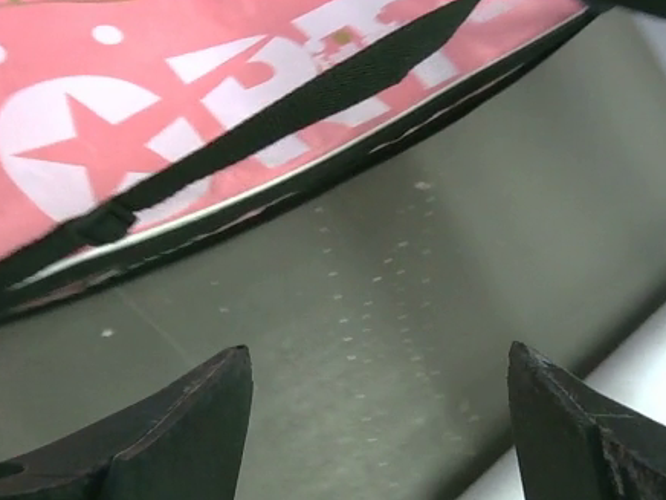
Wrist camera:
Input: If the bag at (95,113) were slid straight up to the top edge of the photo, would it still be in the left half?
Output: Yes.
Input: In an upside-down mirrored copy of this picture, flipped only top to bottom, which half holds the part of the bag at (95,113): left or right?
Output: Left.
